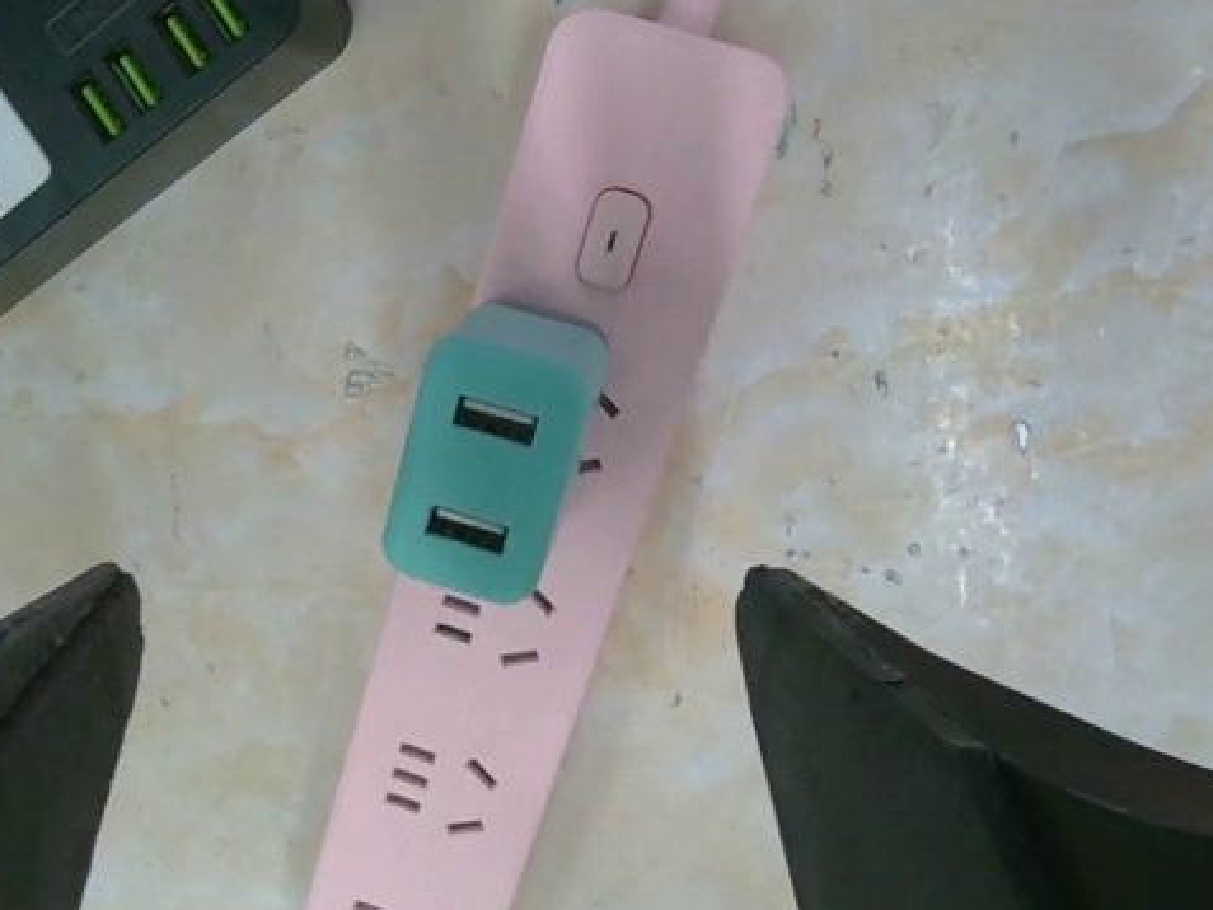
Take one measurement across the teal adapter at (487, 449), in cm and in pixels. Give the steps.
Actual size ≈ 2.6 cm
Opposite edges: (412, 427), (575, 476)
Size in the image = √((575 - 412)² + (476 - 427)²) = 170 px
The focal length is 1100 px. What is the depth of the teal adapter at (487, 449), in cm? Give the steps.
Distance from the camera = focal length · actual size / size in the image = 1100 · 2.6 / 170 = 16.8 cm
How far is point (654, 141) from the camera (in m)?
0.196
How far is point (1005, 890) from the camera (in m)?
0.078
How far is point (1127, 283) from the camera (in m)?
0.213
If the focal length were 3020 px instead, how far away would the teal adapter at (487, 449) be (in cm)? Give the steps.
Distance from the camera = focal length · actual size / size in the image = 3020 · 2.6 / 170 = 46.2 cm
